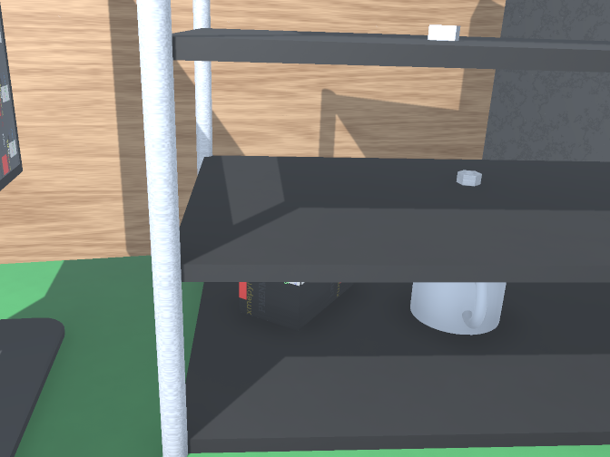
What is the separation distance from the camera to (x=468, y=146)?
1037 mm

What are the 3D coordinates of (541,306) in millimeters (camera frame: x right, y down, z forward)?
(247, 81, 600)

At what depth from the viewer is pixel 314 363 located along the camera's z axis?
1.582 ft

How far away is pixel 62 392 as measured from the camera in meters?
0.449

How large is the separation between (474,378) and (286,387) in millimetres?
155

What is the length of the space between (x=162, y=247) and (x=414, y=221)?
0.198 metres

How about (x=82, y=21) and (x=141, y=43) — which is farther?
(x=82, y=21)

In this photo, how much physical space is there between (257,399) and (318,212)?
0.495 ft

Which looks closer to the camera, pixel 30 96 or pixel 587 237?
pixel 587 237

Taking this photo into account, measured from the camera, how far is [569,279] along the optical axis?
0.370 metres

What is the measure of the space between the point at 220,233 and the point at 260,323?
171 millimetres

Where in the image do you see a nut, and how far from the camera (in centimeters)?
(444, 33), 39.6 centimeters

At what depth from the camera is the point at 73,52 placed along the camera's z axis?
0.821 meters

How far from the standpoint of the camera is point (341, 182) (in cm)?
53.3

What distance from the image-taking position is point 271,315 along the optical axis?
540mm

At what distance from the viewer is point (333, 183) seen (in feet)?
1.735

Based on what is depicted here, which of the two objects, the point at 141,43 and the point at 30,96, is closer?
the point at 141,43

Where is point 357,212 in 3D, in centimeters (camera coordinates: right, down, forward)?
(4.1, -1.2, 45.1)
